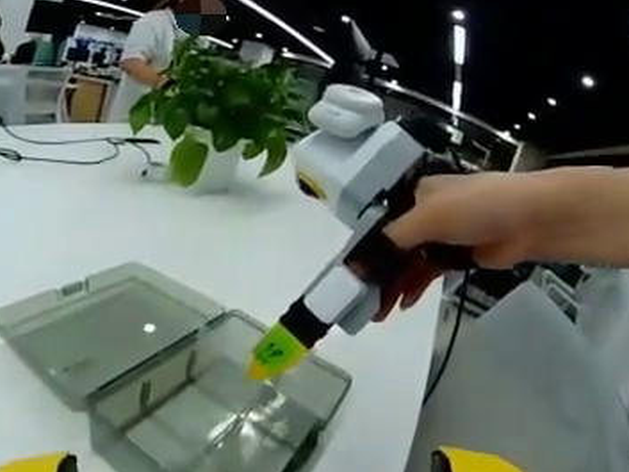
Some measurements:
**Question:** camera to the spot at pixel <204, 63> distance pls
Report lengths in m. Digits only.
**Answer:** 0.649

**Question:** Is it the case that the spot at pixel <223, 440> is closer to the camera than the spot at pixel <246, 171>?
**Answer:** yes

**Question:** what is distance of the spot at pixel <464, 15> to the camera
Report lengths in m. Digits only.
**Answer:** 3.423

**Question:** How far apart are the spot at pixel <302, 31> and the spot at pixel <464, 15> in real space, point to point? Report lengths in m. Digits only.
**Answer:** 2.434

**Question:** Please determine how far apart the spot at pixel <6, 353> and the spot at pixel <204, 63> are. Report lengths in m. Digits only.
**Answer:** 0.617

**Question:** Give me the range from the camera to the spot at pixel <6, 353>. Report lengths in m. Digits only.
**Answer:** 0.200

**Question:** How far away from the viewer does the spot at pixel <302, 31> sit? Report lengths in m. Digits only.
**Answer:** 4.958

